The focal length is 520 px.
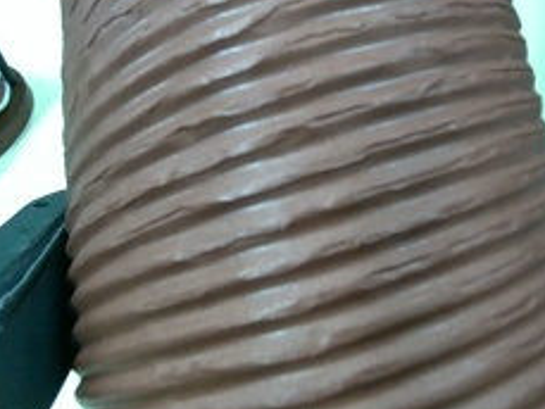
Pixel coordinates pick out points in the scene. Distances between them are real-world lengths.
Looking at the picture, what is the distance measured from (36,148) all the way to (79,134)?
275 millimetres

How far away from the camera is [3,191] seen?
0.294m

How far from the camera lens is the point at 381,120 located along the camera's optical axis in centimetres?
5.2

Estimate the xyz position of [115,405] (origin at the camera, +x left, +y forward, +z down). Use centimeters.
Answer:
(1.7, 5.8, 2.2)

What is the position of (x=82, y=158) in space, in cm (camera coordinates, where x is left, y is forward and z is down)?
(2.4, 6.5, -0.6)

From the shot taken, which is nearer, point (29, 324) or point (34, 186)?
point (29, 324)

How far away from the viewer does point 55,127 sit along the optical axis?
32.1cm

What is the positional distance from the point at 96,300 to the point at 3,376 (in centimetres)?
1.5

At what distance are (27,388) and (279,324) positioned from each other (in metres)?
0.040

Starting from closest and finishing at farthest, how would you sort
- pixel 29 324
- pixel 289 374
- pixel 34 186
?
pixel 289 374 < pixel 29 324 < pixel 34 186

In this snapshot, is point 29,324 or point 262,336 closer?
point 262,336

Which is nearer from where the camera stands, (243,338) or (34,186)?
(243,338)

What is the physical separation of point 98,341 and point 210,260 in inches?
0.82

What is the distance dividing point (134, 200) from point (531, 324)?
43 millimetres

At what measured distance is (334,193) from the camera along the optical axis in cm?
5.0

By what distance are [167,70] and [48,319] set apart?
0.133 ft

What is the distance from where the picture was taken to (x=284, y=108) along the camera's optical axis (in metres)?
0.051

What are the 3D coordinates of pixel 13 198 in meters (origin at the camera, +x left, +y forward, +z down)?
(0.146, 0.290, -0.004)

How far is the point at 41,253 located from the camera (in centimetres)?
7.3

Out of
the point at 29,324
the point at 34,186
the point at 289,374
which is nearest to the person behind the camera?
the point at 289,374

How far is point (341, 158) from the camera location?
0.051m

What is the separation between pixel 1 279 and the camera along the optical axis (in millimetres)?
66

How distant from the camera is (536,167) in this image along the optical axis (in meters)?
0.061
